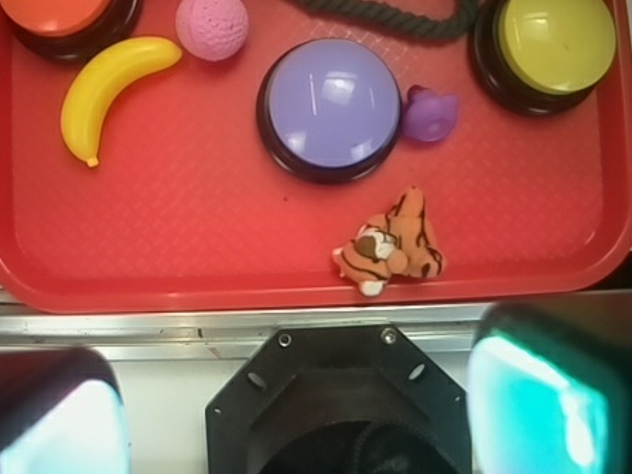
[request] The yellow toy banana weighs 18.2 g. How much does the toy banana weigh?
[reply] The toy banana weighs 18.2 g.
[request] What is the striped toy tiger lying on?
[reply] The toy tiger is lying on a red tray.
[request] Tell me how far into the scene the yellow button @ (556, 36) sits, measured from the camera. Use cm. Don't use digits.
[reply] twenty-five centimetres
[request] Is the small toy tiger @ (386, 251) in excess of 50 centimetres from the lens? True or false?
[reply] false
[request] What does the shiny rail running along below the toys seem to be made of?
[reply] Metal, possibly aluminium
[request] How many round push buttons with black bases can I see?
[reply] There are three round push buttons in view.
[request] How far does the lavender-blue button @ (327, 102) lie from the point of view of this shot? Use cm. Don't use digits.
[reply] twenty-five centimetres
